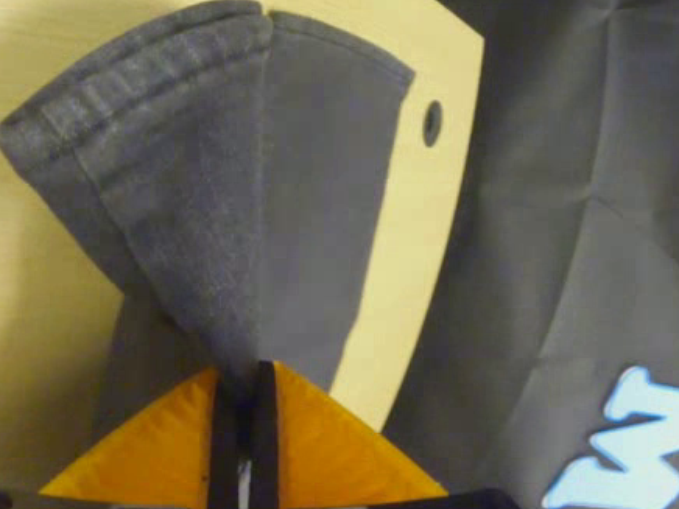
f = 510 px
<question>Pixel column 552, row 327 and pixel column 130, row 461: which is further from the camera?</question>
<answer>Pixel column 552, row 327</answer>
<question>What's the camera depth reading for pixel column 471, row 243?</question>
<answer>Approx. 39.5 in</answer>
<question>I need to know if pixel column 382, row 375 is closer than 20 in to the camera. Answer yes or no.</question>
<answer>No</answer>
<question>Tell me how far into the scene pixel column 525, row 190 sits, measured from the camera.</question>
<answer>Approx. 37.8 in</answer>
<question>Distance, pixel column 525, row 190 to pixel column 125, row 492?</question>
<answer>Approx. 39.1 in</answer>
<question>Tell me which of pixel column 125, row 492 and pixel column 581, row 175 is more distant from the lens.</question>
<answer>Pixel column 581, row 175</answer>
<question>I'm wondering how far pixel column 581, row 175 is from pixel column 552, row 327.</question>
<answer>Approx. 13.5 in</answer>
